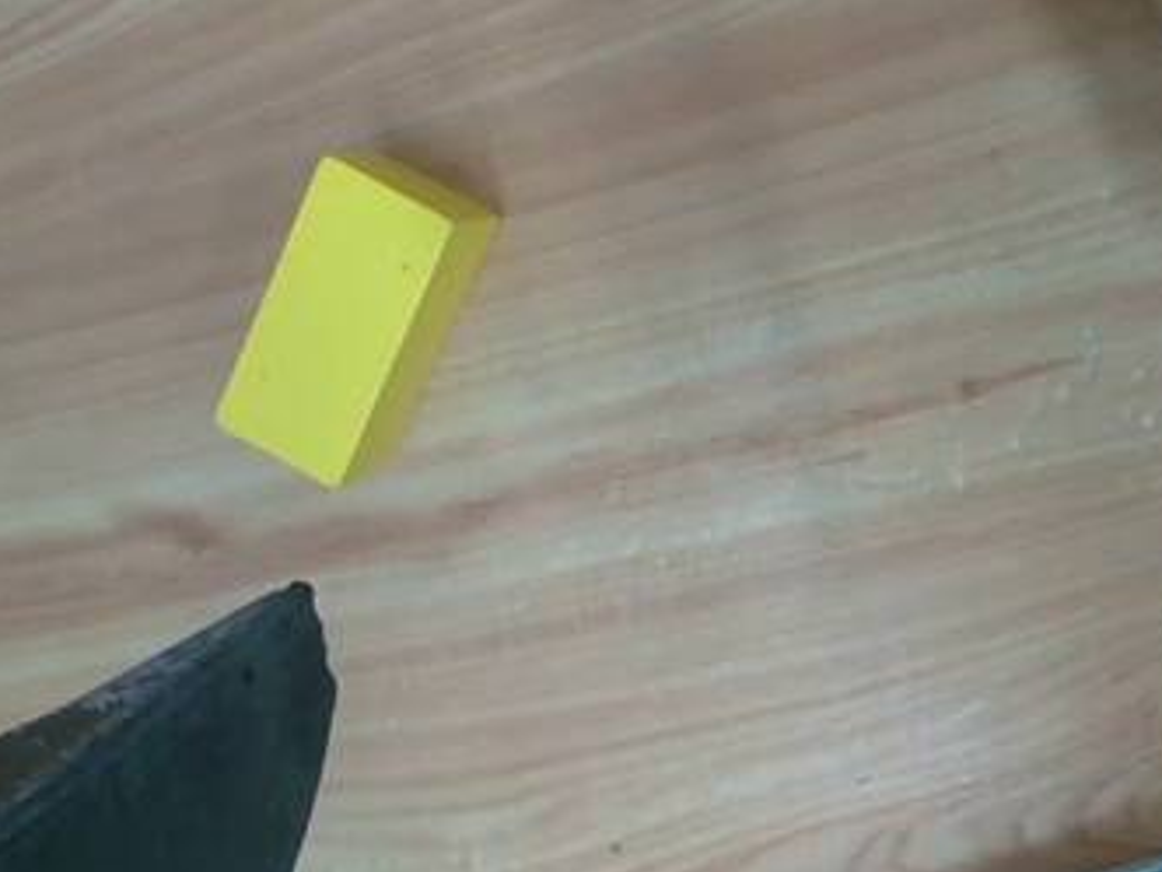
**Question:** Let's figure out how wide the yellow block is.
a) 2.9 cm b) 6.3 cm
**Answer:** a

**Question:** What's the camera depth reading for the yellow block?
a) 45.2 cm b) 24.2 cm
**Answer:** b

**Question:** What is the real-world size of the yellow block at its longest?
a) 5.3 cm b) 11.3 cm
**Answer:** a

